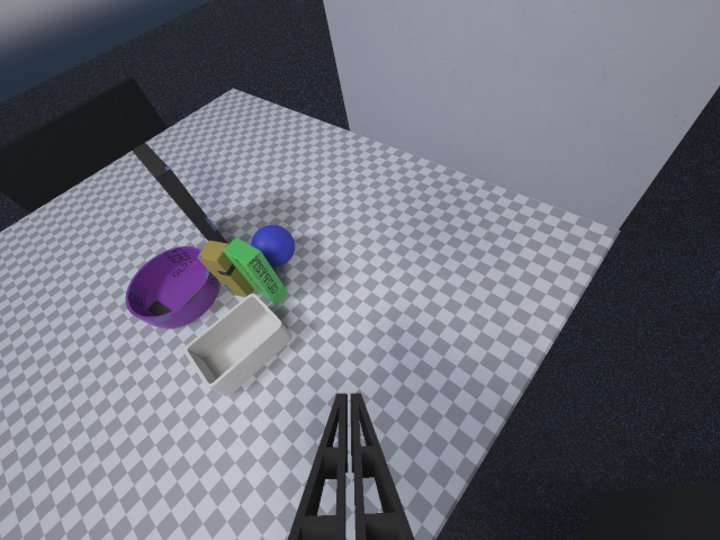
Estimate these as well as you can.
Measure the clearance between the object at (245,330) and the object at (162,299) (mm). 39
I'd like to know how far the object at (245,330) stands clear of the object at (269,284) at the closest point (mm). 8
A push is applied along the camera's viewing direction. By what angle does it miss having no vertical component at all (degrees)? 54
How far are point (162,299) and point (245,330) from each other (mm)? 106
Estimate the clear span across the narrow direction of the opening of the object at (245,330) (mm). 43
